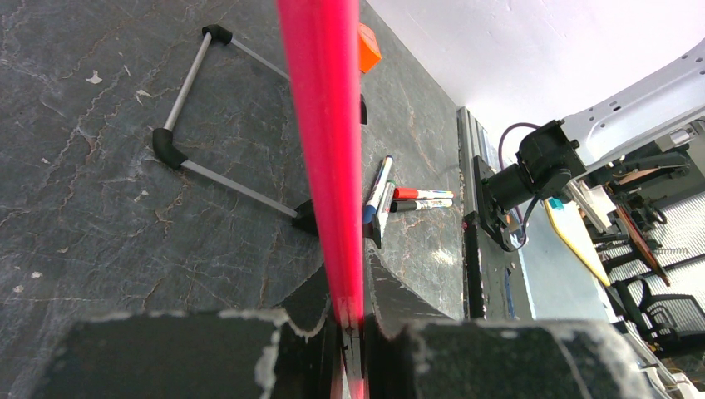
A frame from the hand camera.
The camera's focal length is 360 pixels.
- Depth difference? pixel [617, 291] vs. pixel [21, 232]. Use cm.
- by 279.5 centimeters
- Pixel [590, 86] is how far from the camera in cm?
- It's 76.6 centimeters away.
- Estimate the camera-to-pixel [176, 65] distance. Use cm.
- It's about 25.3 centimeters away.
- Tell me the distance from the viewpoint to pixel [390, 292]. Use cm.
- Its depth is about 9.4 centimeters.
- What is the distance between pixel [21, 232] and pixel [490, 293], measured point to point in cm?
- Somewhere around 42.3 centimeters.
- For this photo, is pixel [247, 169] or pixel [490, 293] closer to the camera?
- It looks like pixel [247, 169] is nearer.
